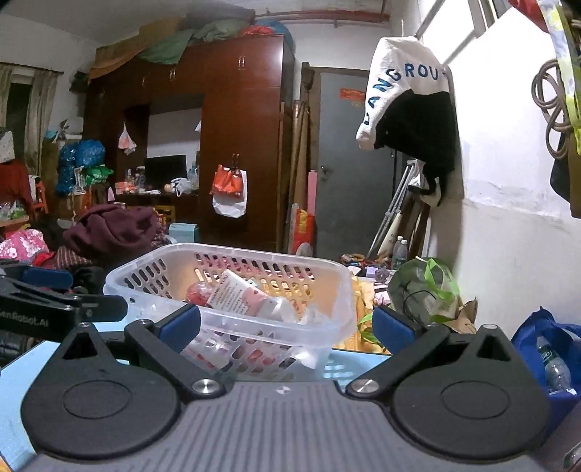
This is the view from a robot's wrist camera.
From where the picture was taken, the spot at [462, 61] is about 81.8 cm away.
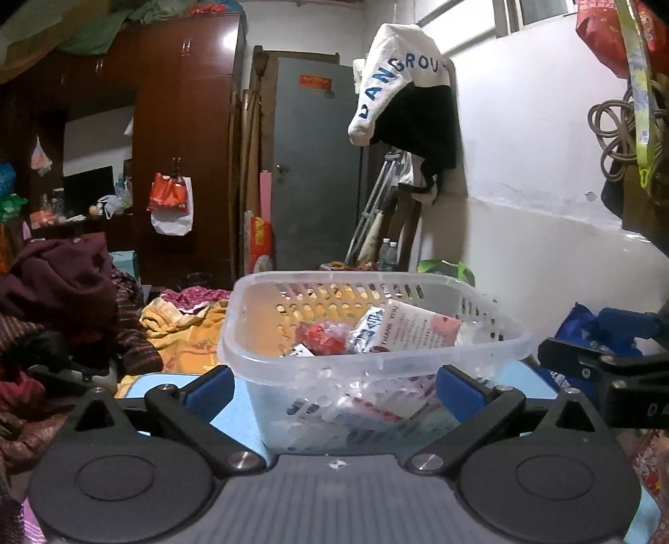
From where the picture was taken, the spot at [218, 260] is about 225.2 cm away.
